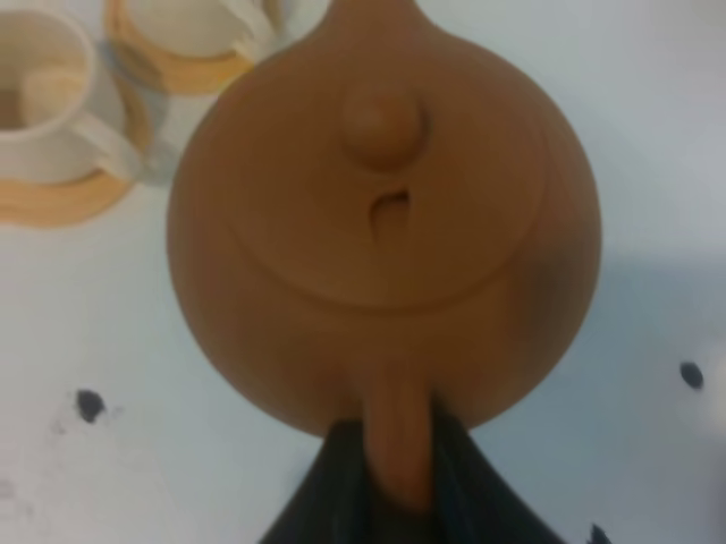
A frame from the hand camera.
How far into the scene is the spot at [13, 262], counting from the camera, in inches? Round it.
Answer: 10 inches
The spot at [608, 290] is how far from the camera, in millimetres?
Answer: 271 millimetres
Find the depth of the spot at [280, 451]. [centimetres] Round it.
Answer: 24 centimetres
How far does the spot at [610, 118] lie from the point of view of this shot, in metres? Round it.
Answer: 0.30 metres
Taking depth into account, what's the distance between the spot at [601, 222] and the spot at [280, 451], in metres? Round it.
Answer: 0.15 metres
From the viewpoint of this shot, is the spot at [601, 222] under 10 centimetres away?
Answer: no
